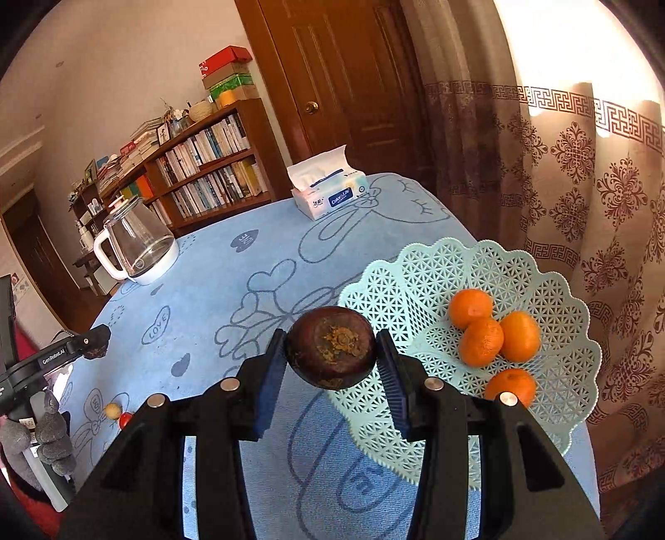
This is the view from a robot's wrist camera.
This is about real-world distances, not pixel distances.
Query: Tell me the distance between point (x=292, y=63) and point (x=167, y=171).
Result: 102.2 cm.
Query: Farther one, point (x=292, y=63) or point (x=210, y=153)?
Result: Point (x=210, y=153).
Query: What's the length of the vector from point (x=166, y=195) to point (x=210, y=153)?
Result: 50.1 cm.
Query: Give the depth of point (x=379, y=206) relative to the camera.
Result: 42.7 cm.
Query: Verify: point (x=511, y=344) has smaller depth from the camera than point (x=166, y=195).
Result: Yes.
